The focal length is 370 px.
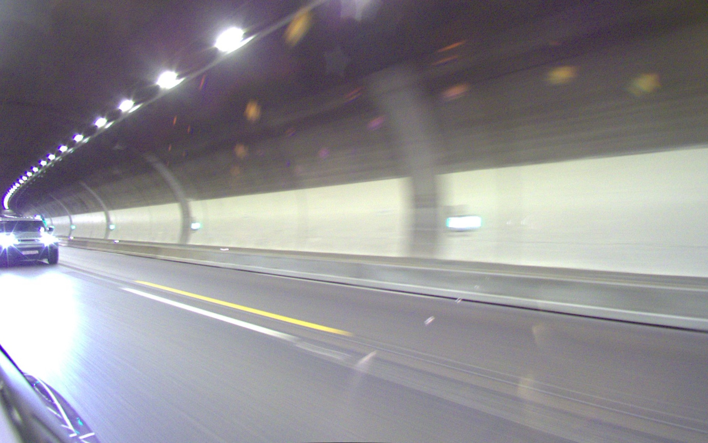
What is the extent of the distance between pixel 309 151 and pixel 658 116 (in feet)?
38.3

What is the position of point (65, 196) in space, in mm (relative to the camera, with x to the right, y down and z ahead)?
(-35487, -2912, 46155)

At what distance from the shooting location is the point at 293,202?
18.4 meters

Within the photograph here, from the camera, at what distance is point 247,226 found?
69.6 feet

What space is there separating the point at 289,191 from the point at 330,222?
10.1 ft

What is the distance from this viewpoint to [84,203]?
4339cm

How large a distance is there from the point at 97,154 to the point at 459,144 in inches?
1087

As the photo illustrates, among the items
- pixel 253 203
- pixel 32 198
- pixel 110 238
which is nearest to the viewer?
pixel 253 203

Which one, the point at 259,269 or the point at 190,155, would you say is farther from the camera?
the point at 190,155

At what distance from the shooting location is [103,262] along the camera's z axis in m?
16.6

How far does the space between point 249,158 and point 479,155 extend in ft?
38.6

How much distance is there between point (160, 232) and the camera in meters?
29.8

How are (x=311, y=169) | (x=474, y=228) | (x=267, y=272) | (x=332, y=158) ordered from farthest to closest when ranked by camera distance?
1. (x=311, y=169)
2. (x=332, y=158)
3. (x=474, y=228)
4. (x=267, y=272)

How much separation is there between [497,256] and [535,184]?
7.92ft

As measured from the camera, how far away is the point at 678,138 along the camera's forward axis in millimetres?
8758

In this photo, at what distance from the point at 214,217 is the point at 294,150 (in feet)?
32.9

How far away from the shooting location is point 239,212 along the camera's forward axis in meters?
21.8

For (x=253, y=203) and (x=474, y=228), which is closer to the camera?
(x=474, y=228)

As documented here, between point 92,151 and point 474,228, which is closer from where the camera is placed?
point 474,228

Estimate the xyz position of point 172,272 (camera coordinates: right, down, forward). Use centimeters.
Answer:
(-608, 175, 1270)

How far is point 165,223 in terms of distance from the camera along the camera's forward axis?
29125 mm

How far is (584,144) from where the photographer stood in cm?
997

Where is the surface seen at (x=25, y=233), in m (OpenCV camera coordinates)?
(-14.52, 0.57, 16.53)
